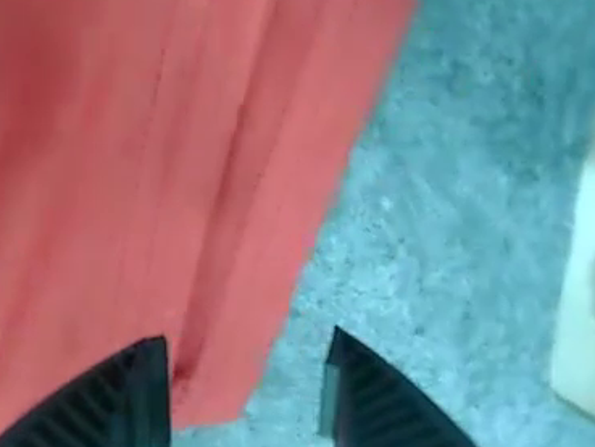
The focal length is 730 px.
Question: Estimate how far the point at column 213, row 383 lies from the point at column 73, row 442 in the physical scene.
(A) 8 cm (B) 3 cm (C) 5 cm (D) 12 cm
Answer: (A) 8 cm

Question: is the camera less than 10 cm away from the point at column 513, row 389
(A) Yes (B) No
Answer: (B) No

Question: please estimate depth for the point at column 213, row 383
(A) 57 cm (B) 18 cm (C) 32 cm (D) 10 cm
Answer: (B) 18 cm

